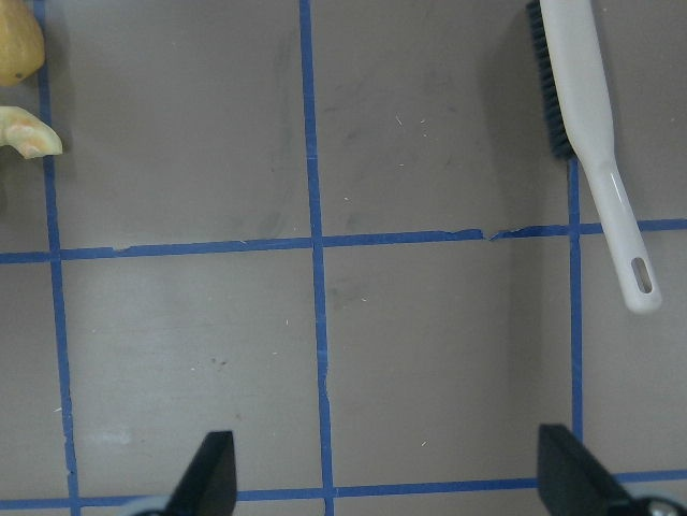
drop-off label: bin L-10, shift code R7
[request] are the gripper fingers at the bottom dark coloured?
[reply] Yes, they're dark.
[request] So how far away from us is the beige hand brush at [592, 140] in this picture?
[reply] 15.7 in
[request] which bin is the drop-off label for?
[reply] Bin L-10
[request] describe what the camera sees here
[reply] A grey surface marked with a blue grid, with a pale-handled brush at the upper right, two yellowish objects at the upper left and dark gripper fingers at the bottom edge.
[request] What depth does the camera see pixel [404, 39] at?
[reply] 17.5 in
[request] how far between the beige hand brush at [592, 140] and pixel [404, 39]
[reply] 7.2 in
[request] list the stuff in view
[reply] A brush, a rounded yellowish object, a curved pale yellow object, blue lines on a grey surface and two gripper fingers.
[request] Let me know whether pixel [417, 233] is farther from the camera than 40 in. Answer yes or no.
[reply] no
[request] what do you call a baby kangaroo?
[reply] A joey
